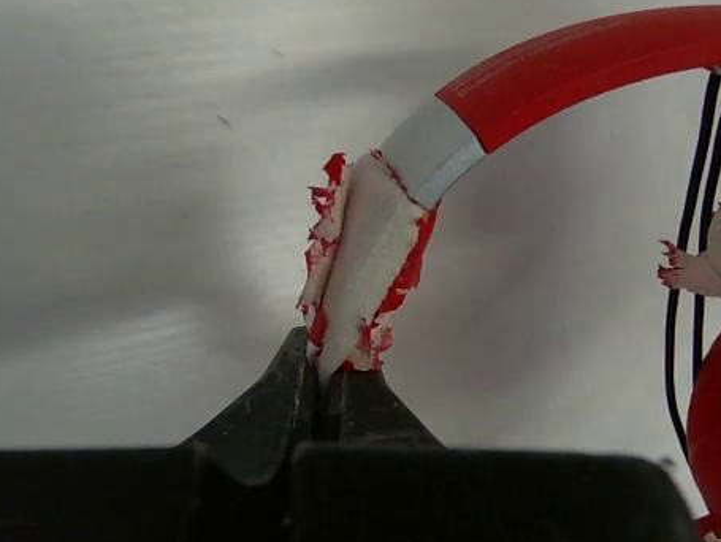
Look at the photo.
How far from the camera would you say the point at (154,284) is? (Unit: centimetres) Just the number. 19.3
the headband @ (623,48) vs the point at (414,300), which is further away point at (414,300)
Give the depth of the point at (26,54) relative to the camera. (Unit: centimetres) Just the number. 16.3
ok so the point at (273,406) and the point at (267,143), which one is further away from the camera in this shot point at (267,143)
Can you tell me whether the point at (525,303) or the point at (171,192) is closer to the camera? point at (171,192)
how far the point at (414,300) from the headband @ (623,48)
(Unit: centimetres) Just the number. 14.1
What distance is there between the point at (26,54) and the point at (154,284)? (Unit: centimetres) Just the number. 7.3
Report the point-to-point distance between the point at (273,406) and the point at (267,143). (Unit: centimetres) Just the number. 11.9
